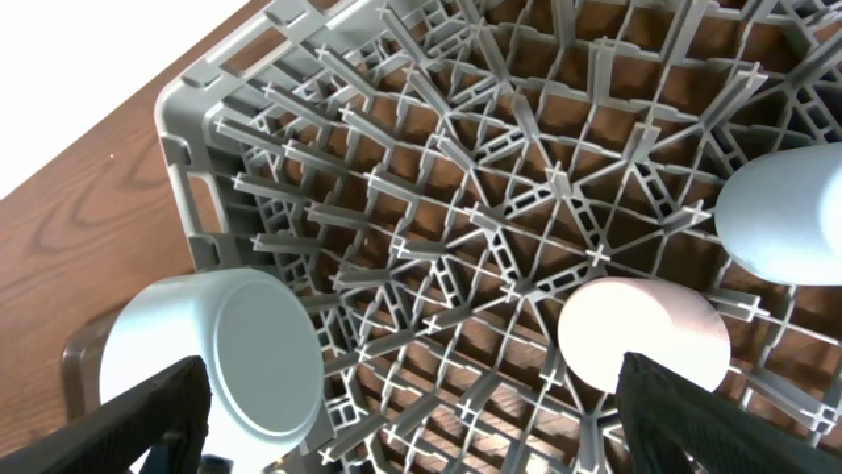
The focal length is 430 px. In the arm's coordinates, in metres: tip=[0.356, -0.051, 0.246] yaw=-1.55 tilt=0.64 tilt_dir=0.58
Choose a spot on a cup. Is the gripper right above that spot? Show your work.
Cup: at (626, 315)
Going straight down, the gripper lands at: (537, 315)
Offset right in the picture ~ 0.053 m
Offset up in the picture ~ 0.009 m
Picture right, in the arm's axes = (cos(yaw), sin(yaw)) = (cos(-1.55), sin(-1.55)) = (0.021, -1.000)
Picture up, in the arm's axes = (-sin(yaw), cos(yaw)) = (1.000, 0.021)
Move = offset right * picture right + offset up * picture up = 0.053 * (0.021, -1.000) + 0.009 * (1.000, 0.021) = (0.010, -0.053) m
Goal = tip + move = (0.356, -0.051) + (0.010, -0.053) = (0.366, -0.104) m
Distance to move = sqrt(0.010**2 + (-0.053)**2) = 0.054 m
Lined up (within 0.02 m)? 0.054 >= 0.02, so no
